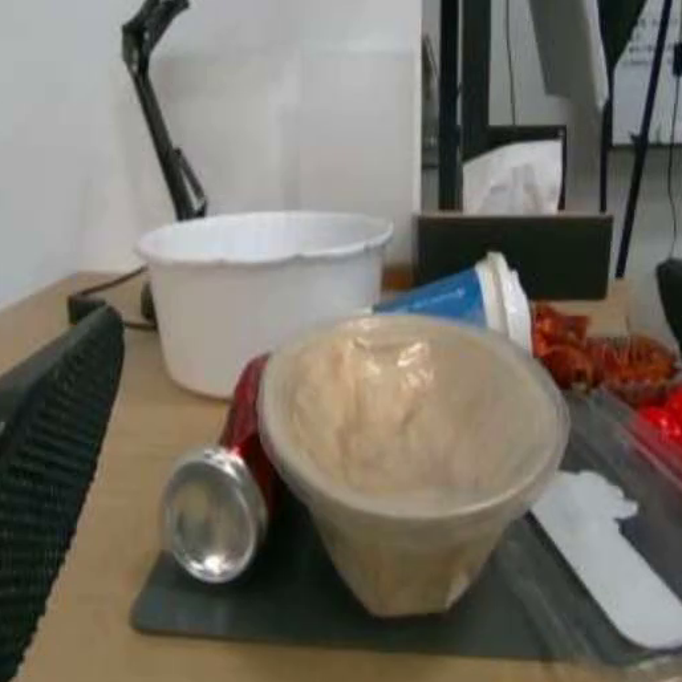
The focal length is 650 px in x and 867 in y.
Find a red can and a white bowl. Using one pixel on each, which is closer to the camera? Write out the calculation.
Red can: at (219, 495), depth ≈ 29.0 cm
White bowl: at (240, 283), depth ≈ 47.0 cm
Compare the depths: 29.0 < 47.0
Closer: red can
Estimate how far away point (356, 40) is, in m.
0.847
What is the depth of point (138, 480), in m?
0.401
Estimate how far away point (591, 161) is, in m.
2.680
